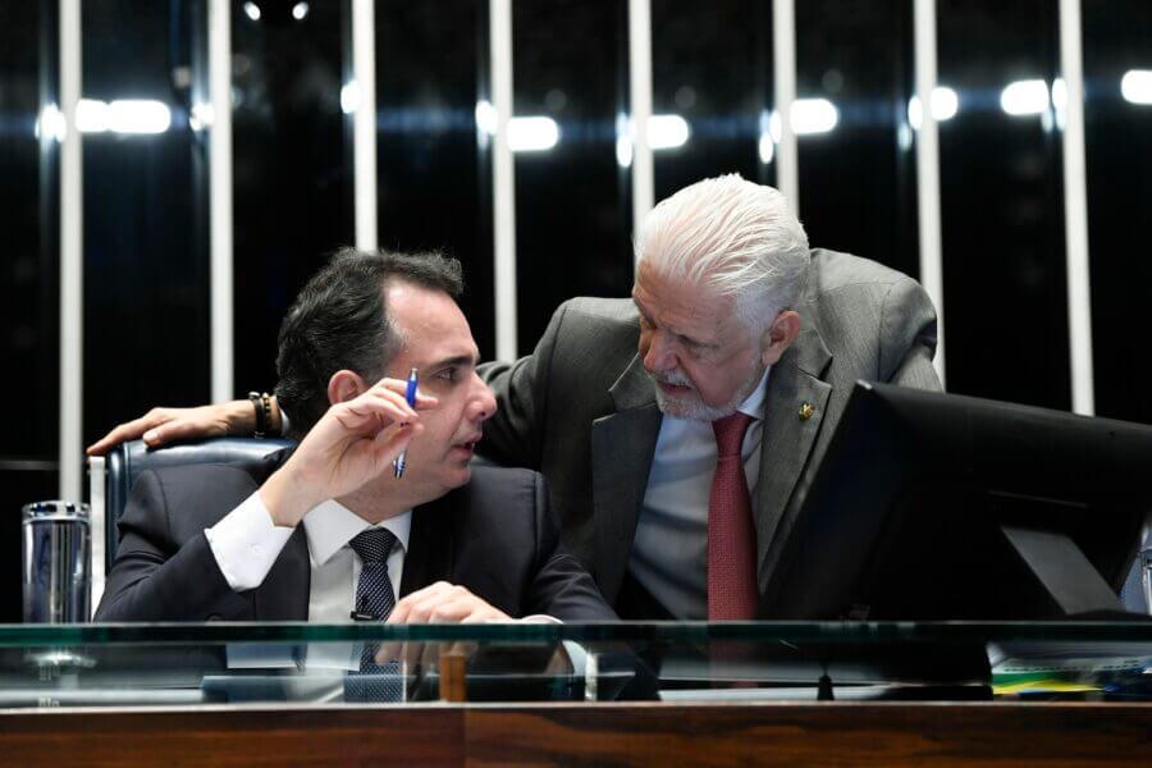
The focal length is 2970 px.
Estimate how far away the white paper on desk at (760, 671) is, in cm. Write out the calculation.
Edges: (658, 673), (878, 675)
Physical size ≈ 17.4 cm
Size in pixels = √((878 − 658)² + (675 − 673)²) = 220 px
Depth = focal length × physical size / size in pixels = 2970 × 17.4 / 220 = 234.9 cm
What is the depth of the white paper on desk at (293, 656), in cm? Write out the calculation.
Edges: (226, 656), (360, 656)
Physical size ≈ 9.9 cm
Size in pixels = 360 − 226 = 134 px
Depth = focal length × physical size / size in pixels = 2970 × 9.9 / 134 = 219.4 cm
